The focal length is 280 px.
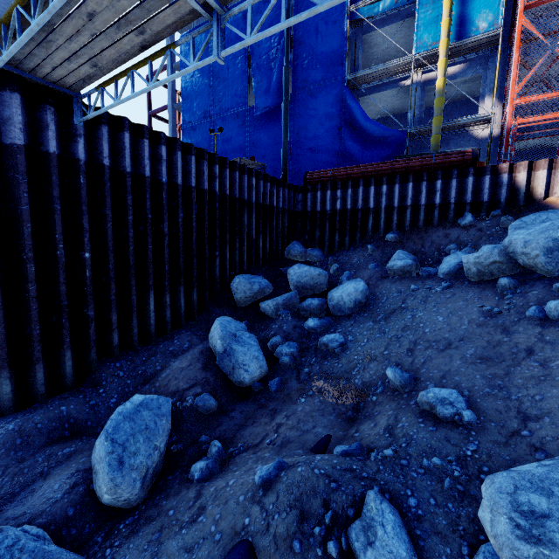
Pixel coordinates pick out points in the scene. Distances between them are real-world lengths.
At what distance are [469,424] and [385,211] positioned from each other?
9.83m

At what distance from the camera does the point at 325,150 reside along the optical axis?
19266mm

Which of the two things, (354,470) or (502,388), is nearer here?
(354,470)

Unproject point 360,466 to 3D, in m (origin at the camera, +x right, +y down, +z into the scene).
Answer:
(0.95, 2.20, 3.28)

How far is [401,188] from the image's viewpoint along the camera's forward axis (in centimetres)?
1151

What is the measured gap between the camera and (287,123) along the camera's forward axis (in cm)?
1391

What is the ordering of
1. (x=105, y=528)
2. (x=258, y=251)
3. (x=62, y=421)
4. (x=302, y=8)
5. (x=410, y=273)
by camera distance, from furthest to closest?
(x=302, y=8)
(x=258, y=251)
(x=410, y=273)
(x=62, y=421)
(x=105, y=528)

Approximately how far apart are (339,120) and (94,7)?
58.2ft

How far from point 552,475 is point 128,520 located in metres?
4.85

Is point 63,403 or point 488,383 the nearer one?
point 488,383

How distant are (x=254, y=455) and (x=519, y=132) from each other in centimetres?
2046

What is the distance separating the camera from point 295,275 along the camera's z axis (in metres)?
10.1

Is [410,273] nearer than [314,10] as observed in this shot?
No

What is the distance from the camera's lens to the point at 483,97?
1598 centimetres

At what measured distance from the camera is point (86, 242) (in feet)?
20.2

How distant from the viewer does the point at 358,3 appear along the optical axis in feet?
57.9

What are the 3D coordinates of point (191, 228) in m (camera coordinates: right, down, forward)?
(-2.69, -1.57, 8.57)

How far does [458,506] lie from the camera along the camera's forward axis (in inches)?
108

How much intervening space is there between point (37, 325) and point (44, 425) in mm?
1884

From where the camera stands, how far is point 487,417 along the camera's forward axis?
3.54 m

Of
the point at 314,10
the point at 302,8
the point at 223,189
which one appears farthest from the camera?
the point at 302,8

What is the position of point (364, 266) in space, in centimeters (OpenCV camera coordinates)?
(331, -49, 1088)

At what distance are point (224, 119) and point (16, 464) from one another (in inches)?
1000
